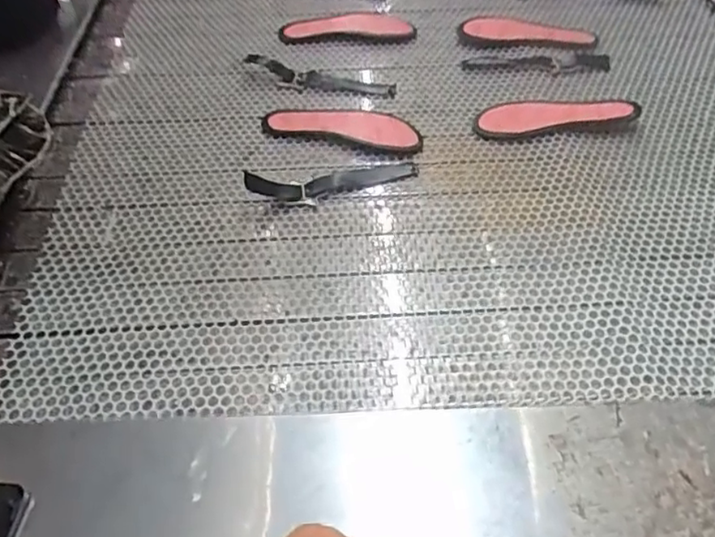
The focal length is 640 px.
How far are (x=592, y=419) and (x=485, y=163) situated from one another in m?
0.41

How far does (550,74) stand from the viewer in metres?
1.03

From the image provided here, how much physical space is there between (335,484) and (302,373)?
0.14 meters

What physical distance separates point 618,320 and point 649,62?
0.55 m

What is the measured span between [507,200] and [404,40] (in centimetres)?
38.2

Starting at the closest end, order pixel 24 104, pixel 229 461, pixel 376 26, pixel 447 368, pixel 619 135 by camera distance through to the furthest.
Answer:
1. pixel 229 461
2. pixel 447 368
3. pixel 24 104
4. pixel 619 135
5. pixel 376 26

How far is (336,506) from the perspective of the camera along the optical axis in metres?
0.61

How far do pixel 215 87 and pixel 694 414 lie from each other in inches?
33.05

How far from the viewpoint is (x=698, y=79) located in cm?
104.8

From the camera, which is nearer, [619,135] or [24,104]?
[24,104]

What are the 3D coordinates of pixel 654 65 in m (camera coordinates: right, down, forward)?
(0.496, -0.339, 1.075)

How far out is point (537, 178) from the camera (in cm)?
90.1

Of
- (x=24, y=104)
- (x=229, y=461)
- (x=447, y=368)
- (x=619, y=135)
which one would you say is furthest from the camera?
(x=619, y=135)

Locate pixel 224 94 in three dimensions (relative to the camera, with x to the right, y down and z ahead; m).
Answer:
(-0.220, -0.286, 1.061)

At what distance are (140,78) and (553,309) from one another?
31.72 inches

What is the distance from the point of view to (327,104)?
3.357 ft

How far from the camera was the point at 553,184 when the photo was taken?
89.2 cm

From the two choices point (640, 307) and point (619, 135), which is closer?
point (640, 307)

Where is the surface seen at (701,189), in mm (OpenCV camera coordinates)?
(480, -110, 897)

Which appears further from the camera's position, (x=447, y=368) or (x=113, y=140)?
(x=113, y=140)

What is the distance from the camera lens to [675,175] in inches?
35.91

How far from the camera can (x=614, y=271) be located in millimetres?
808

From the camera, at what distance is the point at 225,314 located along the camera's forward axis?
2.546ft
